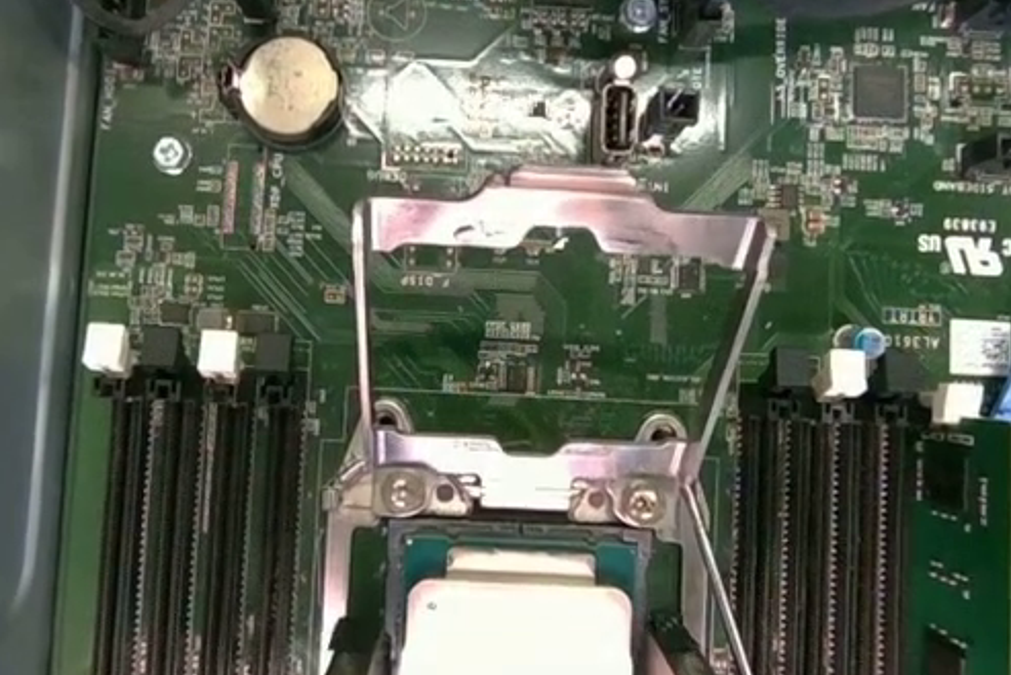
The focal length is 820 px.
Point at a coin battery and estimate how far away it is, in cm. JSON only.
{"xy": [290, 89], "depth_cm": 16.1}
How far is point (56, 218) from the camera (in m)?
0.157
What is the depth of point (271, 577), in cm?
15.8
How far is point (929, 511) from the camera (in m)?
0.152
